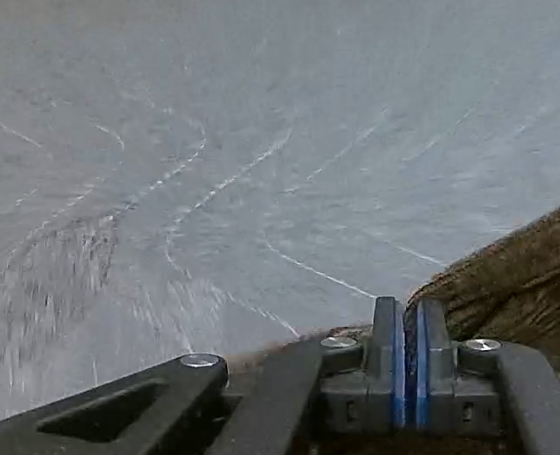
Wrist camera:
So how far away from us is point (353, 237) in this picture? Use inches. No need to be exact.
13 in

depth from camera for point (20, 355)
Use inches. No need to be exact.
13 in

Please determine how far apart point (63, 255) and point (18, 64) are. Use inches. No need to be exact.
9 in

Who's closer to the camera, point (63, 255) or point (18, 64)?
point (63, 255)

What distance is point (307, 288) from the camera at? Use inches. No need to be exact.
13 in

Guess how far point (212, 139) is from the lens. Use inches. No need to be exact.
16 in

